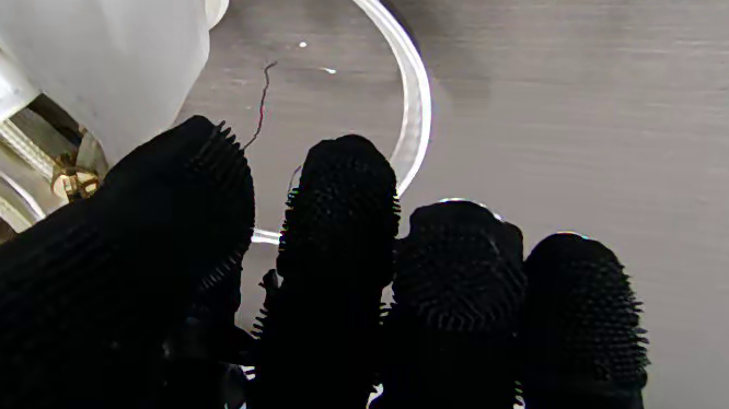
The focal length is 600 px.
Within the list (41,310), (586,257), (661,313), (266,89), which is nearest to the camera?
(41,310)

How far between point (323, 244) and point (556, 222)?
17.3 centimetres

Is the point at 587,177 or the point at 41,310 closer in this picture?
the point at 41,310

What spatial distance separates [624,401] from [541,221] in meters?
0.156

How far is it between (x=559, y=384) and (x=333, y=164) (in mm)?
52

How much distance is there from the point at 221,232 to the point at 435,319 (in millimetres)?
37

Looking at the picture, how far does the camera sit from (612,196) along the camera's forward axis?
0.229 m

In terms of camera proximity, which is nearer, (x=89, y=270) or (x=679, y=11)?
(x=89, y=270)

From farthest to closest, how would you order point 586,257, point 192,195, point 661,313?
point 661,313 > point 586,257 > point 192,195

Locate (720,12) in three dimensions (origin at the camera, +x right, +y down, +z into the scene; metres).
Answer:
(0.081, -0.045, 0.153)

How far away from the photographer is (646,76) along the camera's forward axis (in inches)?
6.90

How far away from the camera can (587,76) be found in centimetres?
18.0

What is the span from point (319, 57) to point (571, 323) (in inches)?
4.95

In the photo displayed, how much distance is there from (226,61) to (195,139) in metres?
0.133

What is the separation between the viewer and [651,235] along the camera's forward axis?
246mm

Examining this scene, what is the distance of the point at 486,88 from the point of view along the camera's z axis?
0.638 feet

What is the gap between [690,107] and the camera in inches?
7.16

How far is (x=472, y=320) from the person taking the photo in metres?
0.099

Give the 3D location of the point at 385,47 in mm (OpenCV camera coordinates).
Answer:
(6, -49, 188)

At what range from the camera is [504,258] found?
103mm

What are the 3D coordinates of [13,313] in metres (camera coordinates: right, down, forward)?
(-0.037, 0.012, 0.058)

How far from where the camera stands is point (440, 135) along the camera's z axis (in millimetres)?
221

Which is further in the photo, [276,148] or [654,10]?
[276,148]
